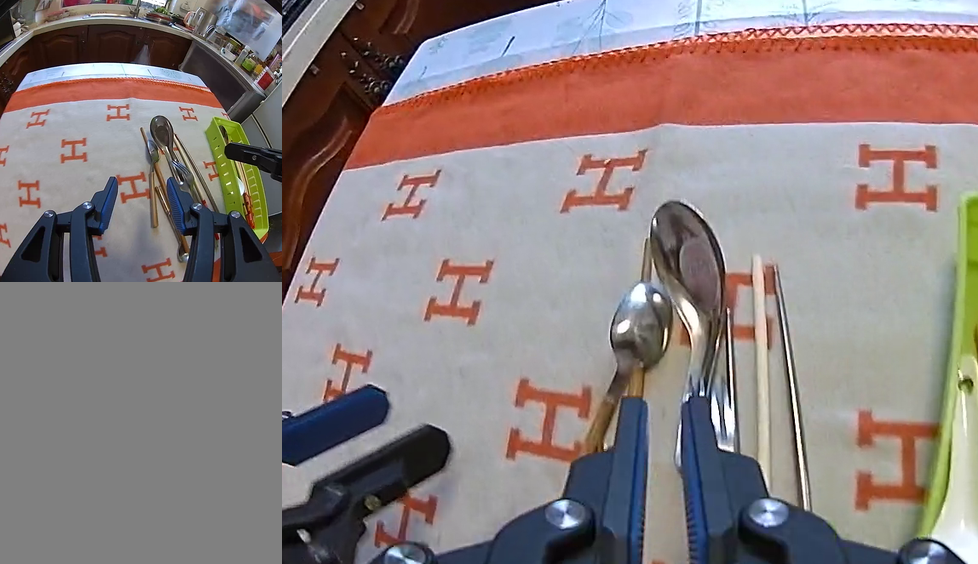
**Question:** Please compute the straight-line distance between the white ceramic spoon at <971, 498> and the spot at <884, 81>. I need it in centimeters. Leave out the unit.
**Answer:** 24.6

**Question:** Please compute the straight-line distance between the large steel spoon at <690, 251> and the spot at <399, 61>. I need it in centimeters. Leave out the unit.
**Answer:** 62.2

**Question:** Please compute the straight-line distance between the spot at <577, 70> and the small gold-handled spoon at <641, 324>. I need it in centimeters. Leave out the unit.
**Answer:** 23.0

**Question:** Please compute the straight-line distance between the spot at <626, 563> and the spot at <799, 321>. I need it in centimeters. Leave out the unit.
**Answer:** 18.6

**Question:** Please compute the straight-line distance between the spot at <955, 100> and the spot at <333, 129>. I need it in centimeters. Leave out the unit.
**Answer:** 67.1

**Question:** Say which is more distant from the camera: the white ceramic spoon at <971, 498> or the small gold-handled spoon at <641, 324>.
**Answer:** small gold-handled spoon

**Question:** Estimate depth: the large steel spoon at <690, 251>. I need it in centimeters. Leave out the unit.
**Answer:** 25.1

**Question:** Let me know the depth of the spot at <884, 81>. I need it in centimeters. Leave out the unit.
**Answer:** 28.1

